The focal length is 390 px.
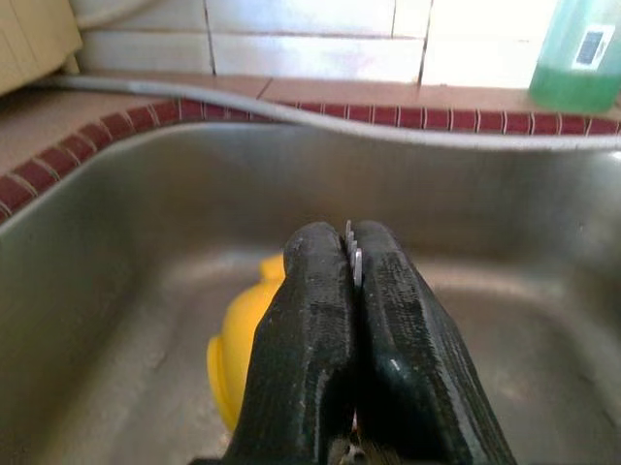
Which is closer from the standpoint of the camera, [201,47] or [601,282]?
[601,282]

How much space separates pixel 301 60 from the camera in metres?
0.35

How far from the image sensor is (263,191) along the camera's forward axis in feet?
1.04

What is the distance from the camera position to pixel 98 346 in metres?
0.28

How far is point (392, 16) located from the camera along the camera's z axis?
0.33m

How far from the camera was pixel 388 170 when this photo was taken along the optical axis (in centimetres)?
29.4

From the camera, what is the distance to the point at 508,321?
13.13 inches

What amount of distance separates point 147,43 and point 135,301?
0.23 m

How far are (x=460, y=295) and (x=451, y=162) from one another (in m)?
0.13

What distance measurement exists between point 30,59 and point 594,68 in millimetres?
418

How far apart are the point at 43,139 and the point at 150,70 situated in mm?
137

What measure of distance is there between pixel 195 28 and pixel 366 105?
0.576 feet

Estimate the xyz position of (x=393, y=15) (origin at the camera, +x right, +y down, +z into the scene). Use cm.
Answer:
(7.1, -17.9, 32.4)

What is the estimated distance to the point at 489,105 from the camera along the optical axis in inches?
12.44

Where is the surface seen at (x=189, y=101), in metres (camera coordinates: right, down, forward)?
(-0.094, -0.099, 0.303)

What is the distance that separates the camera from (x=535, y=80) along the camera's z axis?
297mm

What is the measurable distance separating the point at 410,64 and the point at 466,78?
0.170 ft

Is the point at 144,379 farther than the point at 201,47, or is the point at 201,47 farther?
the point at 201,47

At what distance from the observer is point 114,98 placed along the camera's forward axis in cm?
32.3

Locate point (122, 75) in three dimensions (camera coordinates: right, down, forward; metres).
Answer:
(-0.176, -0.143, 0.361)
